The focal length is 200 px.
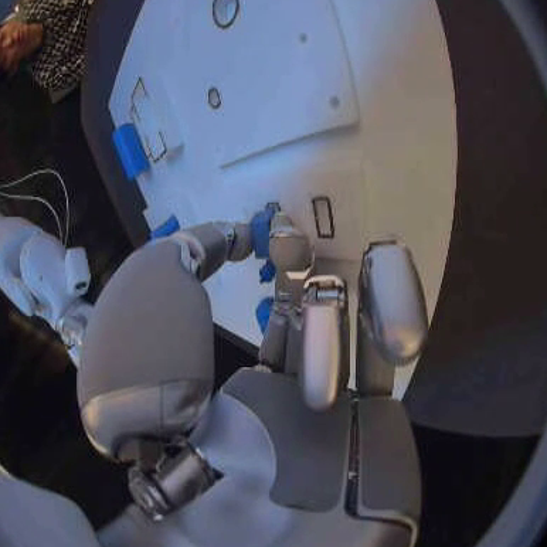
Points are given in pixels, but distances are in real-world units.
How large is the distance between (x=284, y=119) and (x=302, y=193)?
0.04 meters

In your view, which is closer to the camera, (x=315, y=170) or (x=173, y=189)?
(x=315, y=170)

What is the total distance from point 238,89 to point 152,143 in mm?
123

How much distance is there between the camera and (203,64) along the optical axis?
100 mm

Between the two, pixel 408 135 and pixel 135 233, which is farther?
pixel 135 233

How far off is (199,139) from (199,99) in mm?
30

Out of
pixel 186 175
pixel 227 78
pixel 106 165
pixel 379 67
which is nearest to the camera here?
pixel 379 67

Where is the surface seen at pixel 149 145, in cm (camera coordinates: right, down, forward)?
(-13.6, -11.5, 16.4)

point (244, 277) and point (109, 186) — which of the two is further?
point (109, 186)

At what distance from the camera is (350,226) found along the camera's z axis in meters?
0.12

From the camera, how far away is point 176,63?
10.8cm

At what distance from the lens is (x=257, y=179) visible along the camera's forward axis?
0.14 m

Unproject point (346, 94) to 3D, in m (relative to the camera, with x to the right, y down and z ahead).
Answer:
(0.039, -0.071, 0.077)

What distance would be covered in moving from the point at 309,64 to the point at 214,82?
2.81 inches

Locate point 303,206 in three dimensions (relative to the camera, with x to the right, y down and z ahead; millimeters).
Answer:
(21, -36, 125)

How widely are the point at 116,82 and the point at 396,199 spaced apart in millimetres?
363

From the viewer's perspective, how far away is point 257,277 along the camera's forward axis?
0.21 m

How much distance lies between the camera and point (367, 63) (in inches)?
2.65

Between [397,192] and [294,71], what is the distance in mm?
79

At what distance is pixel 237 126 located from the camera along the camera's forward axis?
0.12 m

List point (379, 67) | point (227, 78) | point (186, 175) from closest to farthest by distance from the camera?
1. point (379, 67)
2. point (227, 78)
3. point (186, 175)

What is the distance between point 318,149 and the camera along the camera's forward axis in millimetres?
104

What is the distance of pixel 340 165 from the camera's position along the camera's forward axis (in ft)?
0.33
